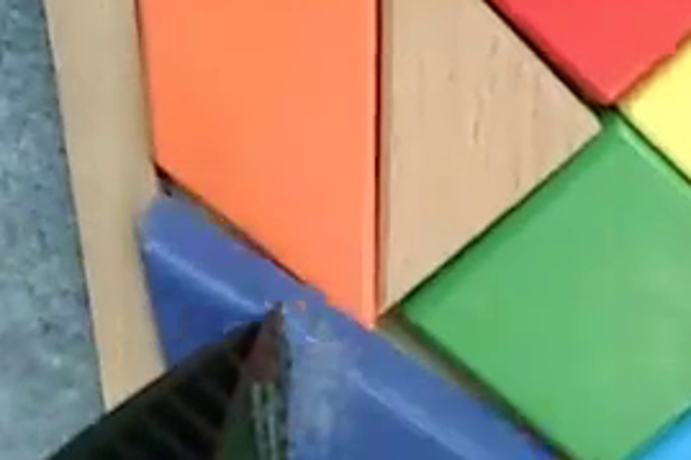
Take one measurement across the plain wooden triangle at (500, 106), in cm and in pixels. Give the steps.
Physical size ≈ 2.3 cm
Endpoints: (381, 106), (586, 106)
Apparent size = 586 - 381 = 205 px
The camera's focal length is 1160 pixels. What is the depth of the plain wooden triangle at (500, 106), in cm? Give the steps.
Distance = focal length * physical size / apparent size = 1160 * 2.3 / 205 = 13.0 cm
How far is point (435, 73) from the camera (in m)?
0.128
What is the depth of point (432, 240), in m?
0.136
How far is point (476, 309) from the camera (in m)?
0.140
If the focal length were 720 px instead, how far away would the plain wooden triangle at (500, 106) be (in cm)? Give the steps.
Distance = focal length * physical size / apparent size = 720 * 2.3 / 205 = 8.1 cm
